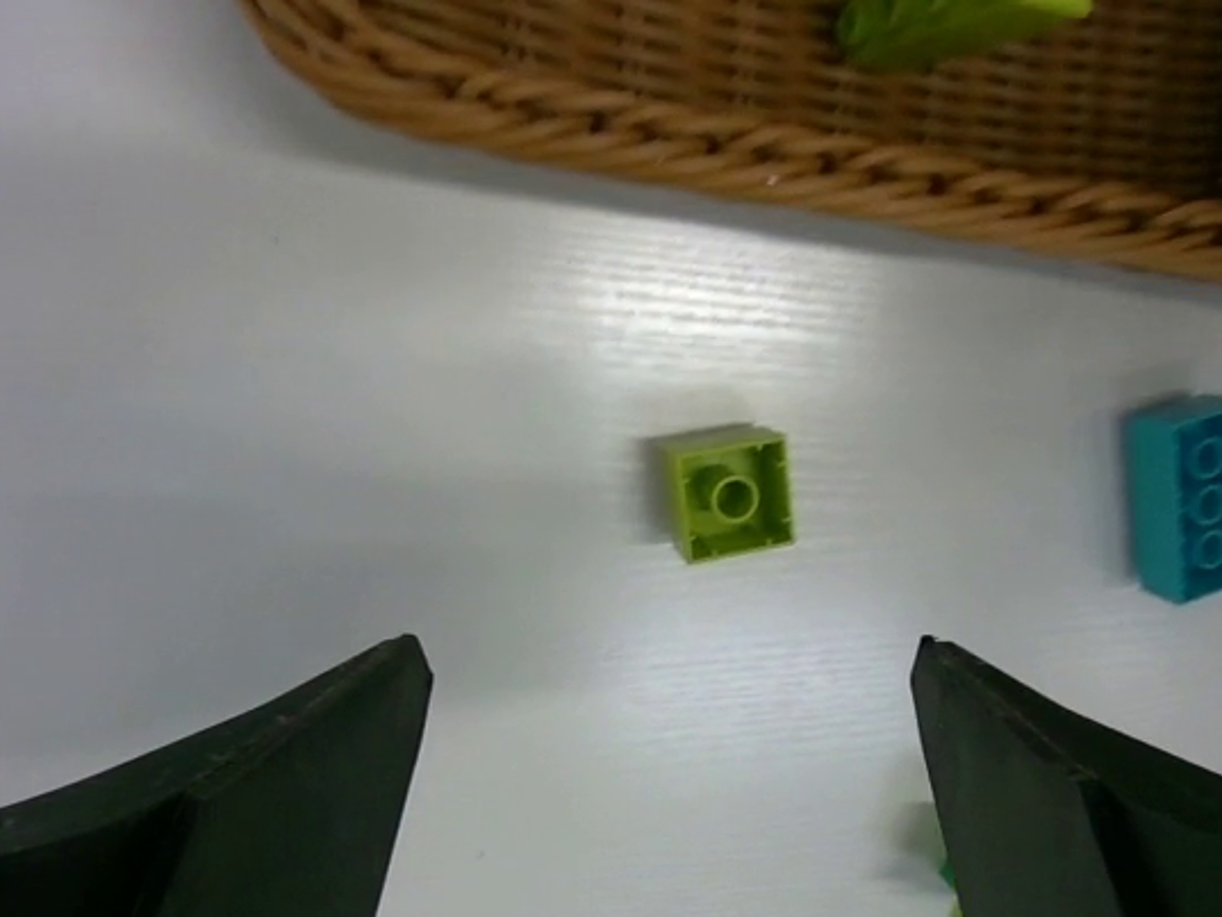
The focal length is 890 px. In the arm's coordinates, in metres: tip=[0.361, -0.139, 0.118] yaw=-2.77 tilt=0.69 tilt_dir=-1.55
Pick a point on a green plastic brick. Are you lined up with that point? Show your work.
Green plastic brick: pixel (897, 35)
Going straight down, the gripper lands at: (574, 525)
Error right in the image: about 0.075 m
Error up in the image: about 0.122 m
Image right, in the arm's axes = (cos(yaw), sin(yaw)) = (cos(-2.77), sin(-2.77)) = (-0.932, -0.363)
Image up, in the arm's axes = (-sin(yaw), cos(yaw)) = (0.363, -0.932)
Move = error right * image right + error up * image up = 0.075 * (-0.932, -0.363) + 0.122 * (0.363, -0.932) = (-0.026, -0.141) m
Target = tip + move = (0.361, -0.139) + (-0.026, -0.141) = (0.335, -0.280) m
Distance to move = sqrt((-0.026)^2 + (-0.141)^2) = 0.143 m
Lined up (within 0.02 m)? 0.143 >= 0.02, so no
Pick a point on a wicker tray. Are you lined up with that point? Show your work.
Wicker tray: pixel (1191, 137)
Going straight down, the gripper lands at: (574, 525)
Error right in the image: about 0.190 m
Error up in the image: about 0.111 m
Image right, in the arm's axes = (cos(yaw), sin(yaw)) = (cos(-2.77), sin(-2.77)) = (-0.932, -0.363)
Image up, in the arm's axes = (-sin(yaw), cos(yaw)) = (0.363, -0.932)
Move = error right * image right + error up * image up = 0.190 * (-0.932, -0.363) + 0.111 * (0.363, -0.932) = (-0.137, -0.172) m
Target = tip + move = (0.361, -0.139) + (-0.137, -0.172) = (0.224, -0.311) m
Distance to move = sqrt((-0.137)^2 + (-0.172)^2) = 0.220 m
Lined up (within 0.02 m)? 0.220 >= 0.02, so no
